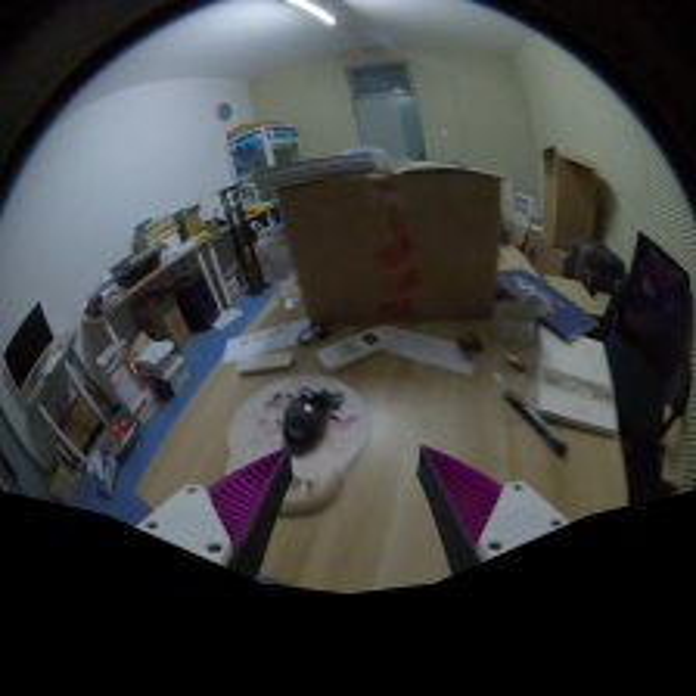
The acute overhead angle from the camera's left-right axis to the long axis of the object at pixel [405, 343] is 37°.
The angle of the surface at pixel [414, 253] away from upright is 0°.
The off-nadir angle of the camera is 52°.
